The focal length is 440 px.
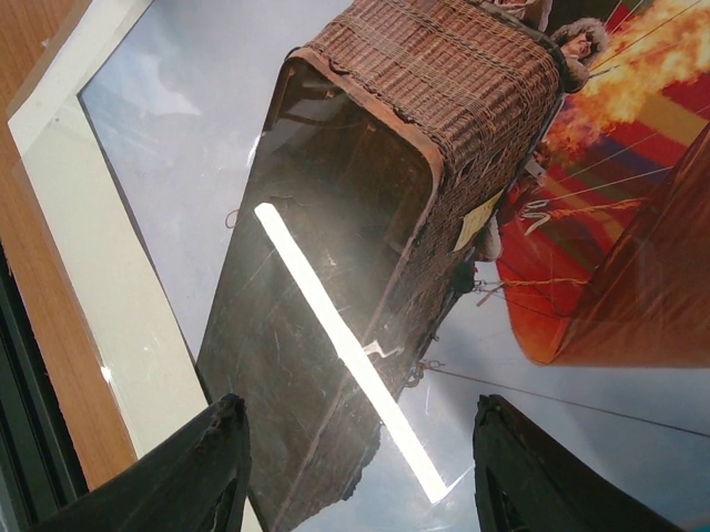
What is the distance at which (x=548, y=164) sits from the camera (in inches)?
4.54

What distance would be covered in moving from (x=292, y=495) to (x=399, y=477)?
0.043 meters

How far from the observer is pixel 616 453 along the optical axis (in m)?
0.111

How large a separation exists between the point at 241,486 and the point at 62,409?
0.193 m

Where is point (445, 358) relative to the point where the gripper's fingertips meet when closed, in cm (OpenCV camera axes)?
(2.6, -0.4, 3.4)

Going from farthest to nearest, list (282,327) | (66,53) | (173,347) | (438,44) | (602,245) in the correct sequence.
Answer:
(66,53)
(173,347)
(282,327)
(438,44)
(602,245)

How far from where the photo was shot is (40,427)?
0.232 meters

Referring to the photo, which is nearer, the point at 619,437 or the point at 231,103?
the point at 619,437

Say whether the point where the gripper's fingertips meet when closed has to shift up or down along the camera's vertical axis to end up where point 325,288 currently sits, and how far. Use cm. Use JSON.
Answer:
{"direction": "up", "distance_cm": 2.4}

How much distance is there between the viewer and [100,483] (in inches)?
8.27

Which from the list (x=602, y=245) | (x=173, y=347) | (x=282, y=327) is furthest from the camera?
(x=173, y=347)

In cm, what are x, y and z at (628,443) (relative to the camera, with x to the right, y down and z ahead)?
(7.0, 4.6, 10.9)

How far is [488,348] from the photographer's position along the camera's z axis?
124 millimetres

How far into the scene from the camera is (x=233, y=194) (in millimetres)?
171

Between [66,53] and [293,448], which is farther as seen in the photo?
[66,53]

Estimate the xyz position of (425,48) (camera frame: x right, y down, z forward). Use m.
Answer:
(0.022, -0.068, 0.135)

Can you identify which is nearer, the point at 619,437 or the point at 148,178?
the point at 619,437

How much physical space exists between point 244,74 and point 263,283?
0.271 ft

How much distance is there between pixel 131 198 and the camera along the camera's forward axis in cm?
20.1

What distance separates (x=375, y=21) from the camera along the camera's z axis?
143mm

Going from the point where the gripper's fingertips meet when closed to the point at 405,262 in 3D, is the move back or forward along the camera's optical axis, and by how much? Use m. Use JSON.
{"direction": "forward", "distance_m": 0.035}

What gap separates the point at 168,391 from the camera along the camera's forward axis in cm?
18.8

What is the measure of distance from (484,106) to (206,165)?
11.2 centimetres

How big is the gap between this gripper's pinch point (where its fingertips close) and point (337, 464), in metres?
0.061

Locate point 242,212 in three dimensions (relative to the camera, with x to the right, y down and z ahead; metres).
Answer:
(-0.043, -0.020, 0.168)

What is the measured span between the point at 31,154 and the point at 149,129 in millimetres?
99

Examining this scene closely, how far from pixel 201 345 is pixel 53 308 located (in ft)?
0.363
